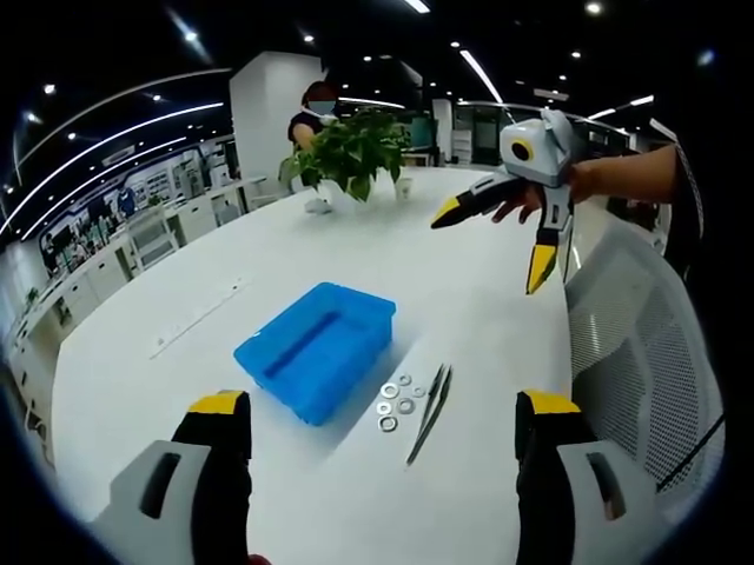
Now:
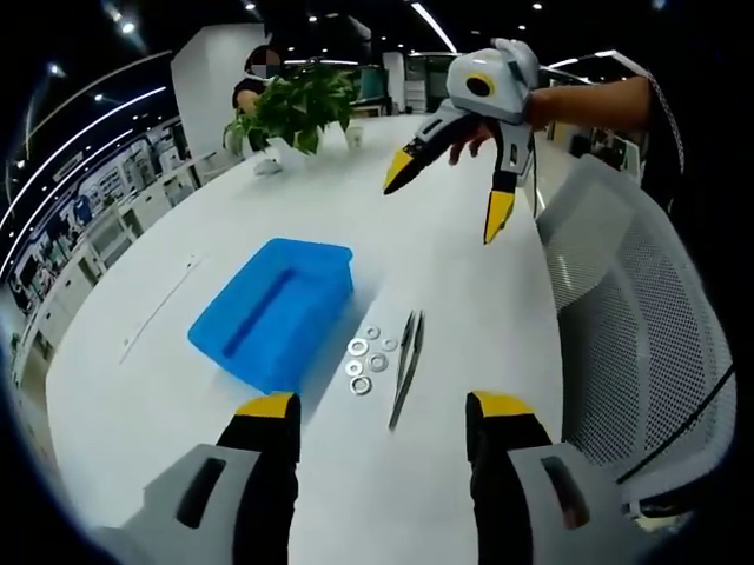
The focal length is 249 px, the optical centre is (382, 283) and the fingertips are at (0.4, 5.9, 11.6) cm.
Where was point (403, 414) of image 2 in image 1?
[422, 452]
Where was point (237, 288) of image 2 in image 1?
[286, 322]
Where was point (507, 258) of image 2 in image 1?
[534, 323]
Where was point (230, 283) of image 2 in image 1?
[279, 315]
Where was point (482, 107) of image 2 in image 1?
[526, 171]
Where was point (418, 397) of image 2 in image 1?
[439, 438]
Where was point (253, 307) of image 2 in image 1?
[297, 340]
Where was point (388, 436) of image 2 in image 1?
[406, 470]
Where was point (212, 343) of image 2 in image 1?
[255, 364]
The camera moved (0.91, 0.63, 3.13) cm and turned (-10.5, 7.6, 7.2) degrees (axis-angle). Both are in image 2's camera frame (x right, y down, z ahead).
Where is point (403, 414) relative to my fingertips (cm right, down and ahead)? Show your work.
Match in image 1: (422, 452)
Lens distortion: too large to triangulate
Depth ≈ 18.2 cm
Right of the camera ≈ 1.7 cm
Down from the camera ≈ 10.7 cm
Offset = (right, down, depth) - fingertips = (1.7, 10.7, 18.2) - (0.4, 5.9, 11.6) = (1.3, 4.8, 6.6) cm
Between the fingers? no
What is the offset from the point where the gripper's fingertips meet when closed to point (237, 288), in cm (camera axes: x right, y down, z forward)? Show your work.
Match in image 1: (286, 322)
Lens distortion: too large to triangulate
Depth ≈ 24.8 cm
Right of the camera ≈ -16.4 cm
Down from the camera ≈ 0.6 cm
Offset = (right, down, depth) - fingertips = (-16.4, 0.6, 24.8) - (0.4, 5.9, 11.6) = (-16.8, -5.3, 13.2) cm
Between the fingers? no
